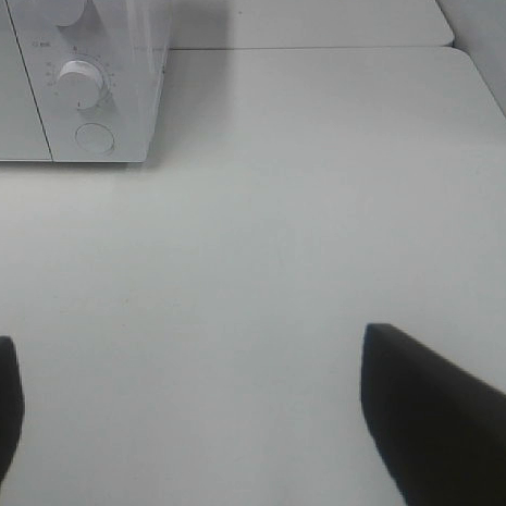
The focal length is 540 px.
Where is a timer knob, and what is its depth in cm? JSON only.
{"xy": [62, 3], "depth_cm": 40.0}
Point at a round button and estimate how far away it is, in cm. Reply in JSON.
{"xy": [93, 137], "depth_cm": 50.8}
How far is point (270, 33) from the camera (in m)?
0.718
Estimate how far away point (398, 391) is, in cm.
10.4
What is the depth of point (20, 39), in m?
0.442
